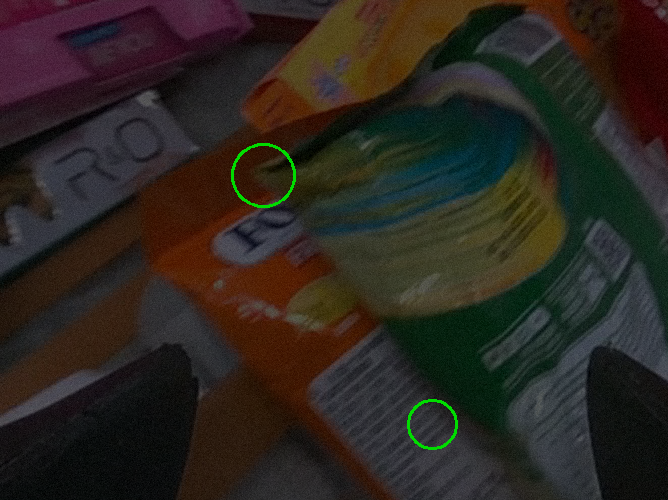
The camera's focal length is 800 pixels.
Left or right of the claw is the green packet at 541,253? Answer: right
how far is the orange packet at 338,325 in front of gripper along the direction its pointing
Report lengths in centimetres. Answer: ~2.7 centimetres
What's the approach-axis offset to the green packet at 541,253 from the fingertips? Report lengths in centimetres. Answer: ~3.0 centimetres
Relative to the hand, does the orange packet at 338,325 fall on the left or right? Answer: left
